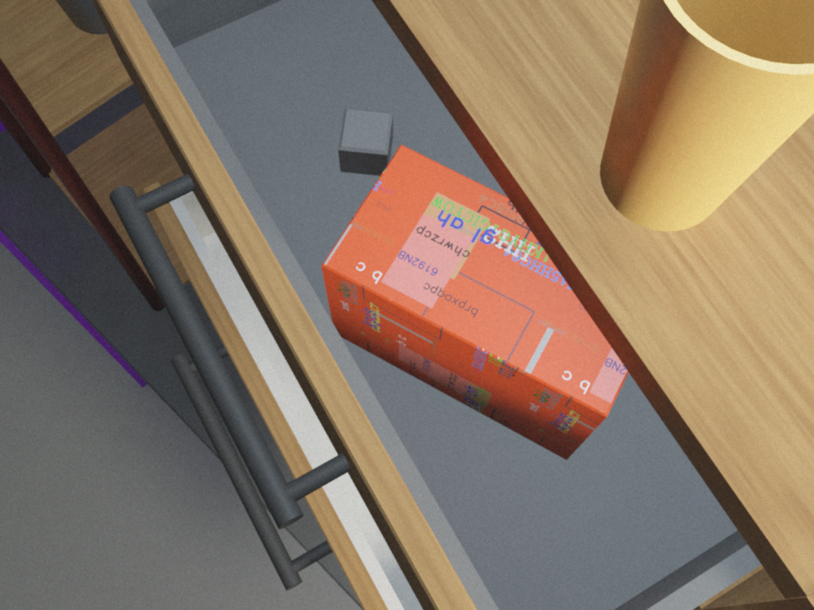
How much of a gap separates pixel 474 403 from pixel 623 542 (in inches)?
3.43

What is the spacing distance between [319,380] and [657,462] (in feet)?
0.547

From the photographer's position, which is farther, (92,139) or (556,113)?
(92,139)

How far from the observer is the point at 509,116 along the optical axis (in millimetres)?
340

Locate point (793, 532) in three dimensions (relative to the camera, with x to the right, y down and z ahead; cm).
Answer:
(12.5, 7.4, 28.5)

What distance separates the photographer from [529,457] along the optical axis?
1.290 feet

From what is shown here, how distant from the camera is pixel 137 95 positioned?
3.173 ft

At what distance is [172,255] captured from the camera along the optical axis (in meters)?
0.892

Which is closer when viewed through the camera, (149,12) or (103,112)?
(149,12)

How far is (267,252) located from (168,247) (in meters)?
0.589

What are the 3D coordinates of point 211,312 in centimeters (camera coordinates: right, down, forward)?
(-12.2, 0.5, 54.9)

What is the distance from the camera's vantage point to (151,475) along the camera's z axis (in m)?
1.621

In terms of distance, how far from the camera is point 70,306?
4.237 feet

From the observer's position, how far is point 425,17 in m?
0.357

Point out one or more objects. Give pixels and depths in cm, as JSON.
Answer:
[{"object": "block", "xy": [366, 141], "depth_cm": 42.3}]

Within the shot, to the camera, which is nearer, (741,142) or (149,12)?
(741,142)

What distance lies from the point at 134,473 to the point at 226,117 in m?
1.301

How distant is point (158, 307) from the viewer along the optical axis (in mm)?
869
